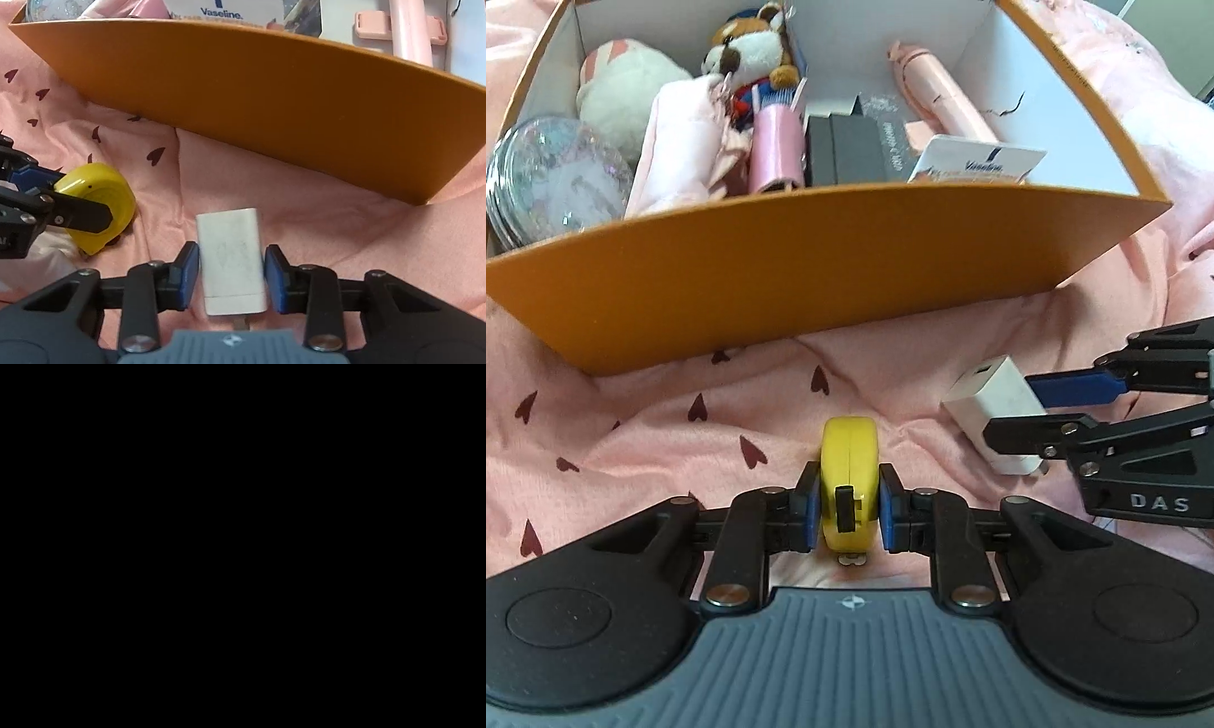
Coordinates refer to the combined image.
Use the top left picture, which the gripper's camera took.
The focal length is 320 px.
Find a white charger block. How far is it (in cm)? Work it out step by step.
Position in the image: (230, 251)
Opposite edges: (226, 210), (236, 314)
Apparent span = √((236 - 226)² + (314 - 210)²) = 104 px
Actual span ≈ 4.9 cm
Depth = focal length × actual span / apparent span = 320 × 4.9 / 104 = 15.1 cm
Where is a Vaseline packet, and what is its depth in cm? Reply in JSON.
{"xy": [217, 8], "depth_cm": 12.4}
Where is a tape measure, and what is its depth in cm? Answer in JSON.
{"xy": [102, 196], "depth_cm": 17.9}
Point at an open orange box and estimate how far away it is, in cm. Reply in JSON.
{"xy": [281, 81], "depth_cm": 11.8}
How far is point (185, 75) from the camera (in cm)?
15.0
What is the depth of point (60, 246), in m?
0.180
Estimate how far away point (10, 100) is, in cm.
22.8
